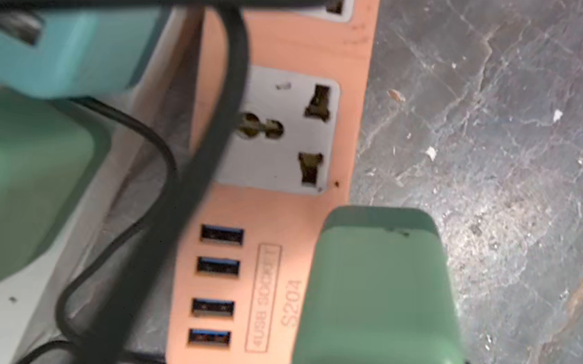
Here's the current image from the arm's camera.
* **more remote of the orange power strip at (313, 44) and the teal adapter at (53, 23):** the orange power strip
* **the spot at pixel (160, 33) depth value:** 12.7 cm
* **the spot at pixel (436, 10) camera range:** 15.9 cm
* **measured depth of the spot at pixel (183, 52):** 16.1 cm
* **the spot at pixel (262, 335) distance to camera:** 15.3 cm
